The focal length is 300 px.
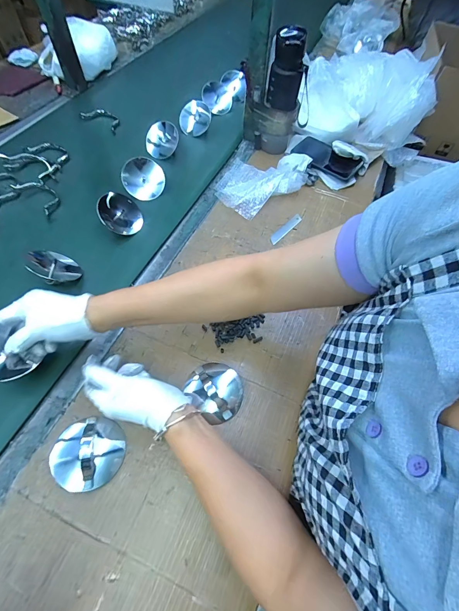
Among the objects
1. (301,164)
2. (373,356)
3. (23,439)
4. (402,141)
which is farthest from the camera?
(402,141)

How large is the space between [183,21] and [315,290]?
4.817 ft

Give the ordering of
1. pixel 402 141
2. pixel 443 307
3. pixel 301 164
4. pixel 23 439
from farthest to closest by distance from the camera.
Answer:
pixel 402 141
pixel 301 164
pixel 23 439
pixel 443 307

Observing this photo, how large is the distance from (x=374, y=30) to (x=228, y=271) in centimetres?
126.7

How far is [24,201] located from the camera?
61.7 cm

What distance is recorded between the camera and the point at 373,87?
0.723 metres

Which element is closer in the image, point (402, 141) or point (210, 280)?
point (210, 280)

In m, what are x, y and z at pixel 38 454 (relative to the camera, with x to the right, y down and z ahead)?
(-0.240, 0.189, 0.391)

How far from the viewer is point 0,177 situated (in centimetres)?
65.0

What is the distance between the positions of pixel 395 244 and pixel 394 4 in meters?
1.394

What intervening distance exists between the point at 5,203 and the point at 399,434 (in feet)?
2.475

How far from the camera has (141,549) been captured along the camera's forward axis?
35.2cm

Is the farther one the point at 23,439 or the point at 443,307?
the point at 23,439

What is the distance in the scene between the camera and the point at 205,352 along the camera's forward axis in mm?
477

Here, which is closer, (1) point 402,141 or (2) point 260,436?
(2) point 260,436

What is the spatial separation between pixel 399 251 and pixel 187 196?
21.66 inches

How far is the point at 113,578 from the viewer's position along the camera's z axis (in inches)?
13.28

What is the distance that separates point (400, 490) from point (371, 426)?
4.5 cm

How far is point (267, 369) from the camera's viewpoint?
0.469 m

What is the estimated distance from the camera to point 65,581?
1.094ft

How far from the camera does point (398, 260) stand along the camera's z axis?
0.767 ft

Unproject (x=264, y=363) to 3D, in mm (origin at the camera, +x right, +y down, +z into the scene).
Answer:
(56, 91, 475)

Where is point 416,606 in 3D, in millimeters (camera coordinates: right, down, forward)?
(102, 164, 165)
